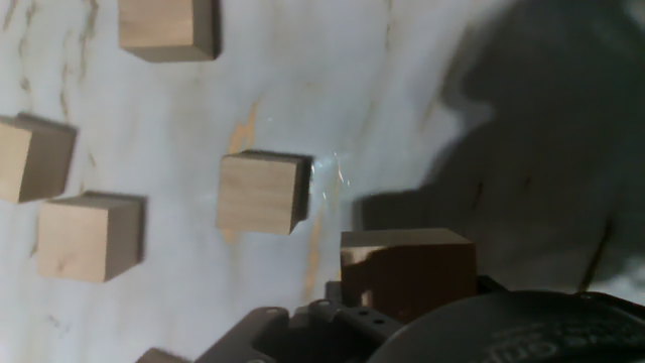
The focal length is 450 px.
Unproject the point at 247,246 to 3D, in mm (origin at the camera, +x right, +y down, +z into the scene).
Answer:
(-63, 49, 352)

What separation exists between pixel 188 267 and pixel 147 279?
34 millimetres

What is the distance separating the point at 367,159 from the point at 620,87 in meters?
0.189

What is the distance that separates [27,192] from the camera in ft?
1.038

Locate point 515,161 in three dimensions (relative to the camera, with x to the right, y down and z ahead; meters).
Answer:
(0.138, -0.016, 0.337)

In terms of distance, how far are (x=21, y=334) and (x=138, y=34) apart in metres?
0.261

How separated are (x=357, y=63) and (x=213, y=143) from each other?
4.91 inches

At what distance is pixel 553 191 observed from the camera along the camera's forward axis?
337 millimetres

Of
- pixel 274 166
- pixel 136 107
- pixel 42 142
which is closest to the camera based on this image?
pixel 274 166

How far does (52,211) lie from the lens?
30.7 cm

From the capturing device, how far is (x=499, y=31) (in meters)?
0.332

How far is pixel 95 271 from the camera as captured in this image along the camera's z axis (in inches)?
12.16

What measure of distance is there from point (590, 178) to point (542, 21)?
119mm

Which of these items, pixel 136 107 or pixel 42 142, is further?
pixel 136 107

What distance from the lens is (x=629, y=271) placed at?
338mm

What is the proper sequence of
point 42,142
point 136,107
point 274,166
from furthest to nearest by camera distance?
1. point 136,107
2. point 42,142
3. point 274,166

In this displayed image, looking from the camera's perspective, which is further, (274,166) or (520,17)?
(520,17)

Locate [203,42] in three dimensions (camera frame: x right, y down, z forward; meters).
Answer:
(-0.087, -0.097, 0.316)

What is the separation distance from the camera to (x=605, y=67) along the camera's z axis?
329 mm

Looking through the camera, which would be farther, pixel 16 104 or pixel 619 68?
pixel 16 104

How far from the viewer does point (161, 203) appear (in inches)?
13.91

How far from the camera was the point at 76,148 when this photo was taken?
1.161 ft

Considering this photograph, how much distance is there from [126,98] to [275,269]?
0.569 ft
